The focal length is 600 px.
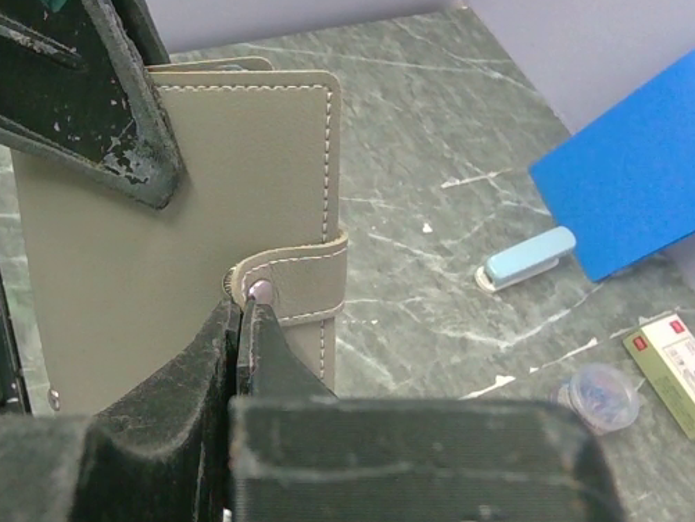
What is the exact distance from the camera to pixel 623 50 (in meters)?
0.73

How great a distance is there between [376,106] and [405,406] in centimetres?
75.0

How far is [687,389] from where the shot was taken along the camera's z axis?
62.4 centimetres

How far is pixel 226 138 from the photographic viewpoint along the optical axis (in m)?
0.14

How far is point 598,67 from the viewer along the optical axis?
2.513 ft

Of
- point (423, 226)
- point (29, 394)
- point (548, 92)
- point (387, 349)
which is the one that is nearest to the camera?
point (29, 394)

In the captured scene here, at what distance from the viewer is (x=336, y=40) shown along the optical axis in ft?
2.62

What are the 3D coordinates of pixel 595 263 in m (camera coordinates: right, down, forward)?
(0.269, 0.001, 0.701)

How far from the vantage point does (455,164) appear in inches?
29.22

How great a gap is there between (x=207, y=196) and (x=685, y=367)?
2.043 ft

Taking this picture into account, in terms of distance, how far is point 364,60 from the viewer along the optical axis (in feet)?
2.61

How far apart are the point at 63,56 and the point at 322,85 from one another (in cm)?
5.9

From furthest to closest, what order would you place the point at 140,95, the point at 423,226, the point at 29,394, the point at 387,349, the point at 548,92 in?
the point at 548,92
the point at 423,226
the point at 387,349
the point at 29,394
the point at 140,95

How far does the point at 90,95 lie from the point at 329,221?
63mm

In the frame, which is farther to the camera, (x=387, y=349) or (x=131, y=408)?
(x=387, y=349)

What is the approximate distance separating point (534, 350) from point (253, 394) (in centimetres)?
59.3

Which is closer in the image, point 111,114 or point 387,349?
point 111,114

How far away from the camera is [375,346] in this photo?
594 millimetres

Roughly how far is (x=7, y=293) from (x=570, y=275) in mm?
585

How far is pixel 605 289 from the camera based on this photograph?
0.71 metres

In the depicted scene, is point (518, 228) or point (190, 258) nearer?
point (190, 258)

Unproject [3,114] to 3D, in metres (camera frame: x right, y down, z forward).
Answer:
(-0.081, -0.034, 0.130)

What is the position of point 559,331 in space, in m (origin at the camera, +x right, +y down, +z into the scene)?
(0.217, 0.072, 0.660)
